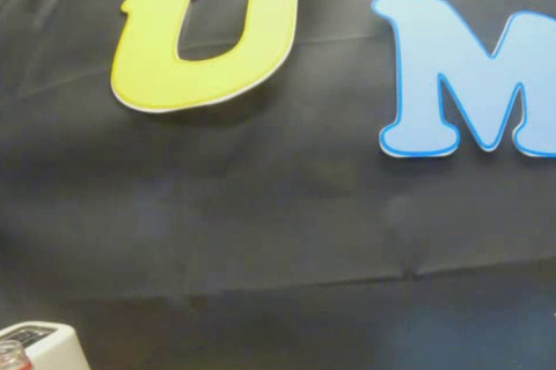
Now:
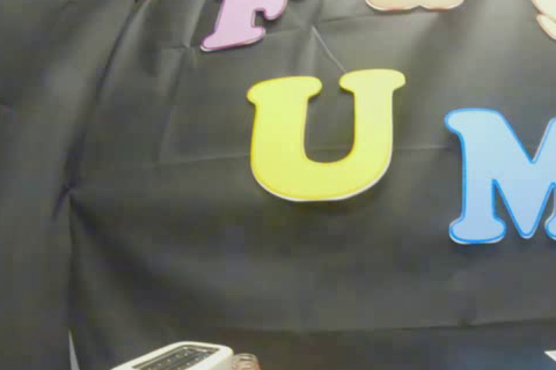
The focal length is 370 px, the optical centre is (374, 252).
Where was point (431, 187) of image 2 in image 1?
[352, 88]
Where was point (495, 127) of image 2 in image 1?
[439, 15]
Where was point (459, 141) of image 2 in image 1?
[390, 29]
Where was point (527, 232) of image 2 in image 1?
[489, 144]
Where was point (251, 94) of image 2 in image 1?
[127, 4]
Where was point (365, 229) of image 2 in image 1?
[261, 148]
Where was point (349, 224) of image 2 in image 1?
[238, 143]
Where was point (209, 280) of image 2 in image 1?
[62, 236]
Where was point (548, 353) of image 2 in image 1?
out of view
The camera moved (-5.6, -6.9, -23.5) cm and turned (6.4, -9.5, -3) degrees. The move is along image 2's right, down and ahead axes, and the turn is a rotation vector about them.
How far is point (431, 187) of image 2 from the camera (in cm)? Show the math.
Same point in image 1: (352, 88)
Lens distortion: too large to triangulate
Depth ~ 75.3 cm
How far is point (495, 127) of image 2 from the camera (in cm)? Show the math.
Same point in image 1: (439, 15)
Lens distortion: too large to triangulate
Depth ~ 75.0 cm
